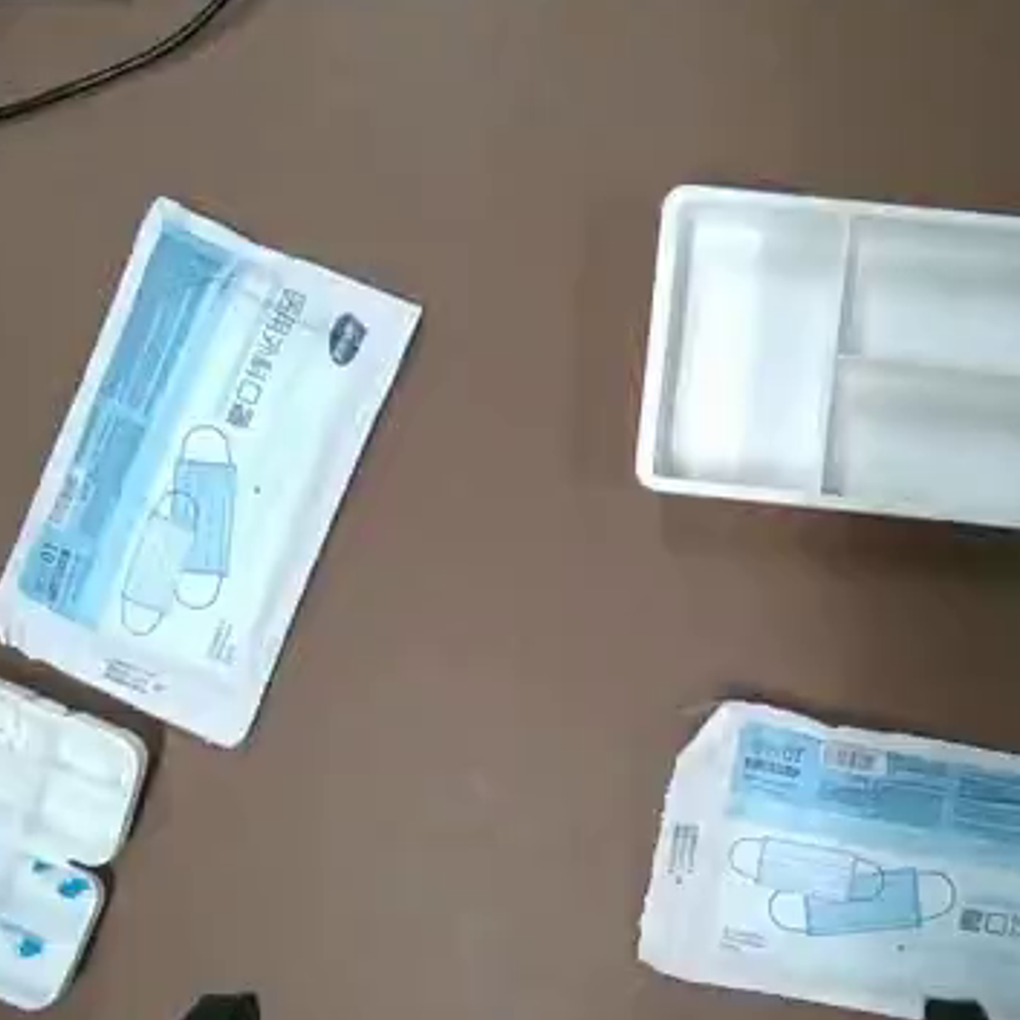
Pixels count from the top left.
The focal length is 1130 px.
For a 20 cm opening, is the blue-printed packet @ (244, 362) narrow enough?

Yes

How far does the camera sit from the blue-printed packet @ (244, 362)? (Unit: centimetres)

56.0 cm

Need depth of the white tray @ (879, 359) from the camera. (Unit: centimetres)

55.3 cm

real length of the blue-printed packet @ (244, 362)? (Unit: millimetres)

239 mm

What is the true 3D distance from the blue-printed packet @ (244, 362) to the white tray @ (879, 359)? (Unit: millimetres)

317 mm

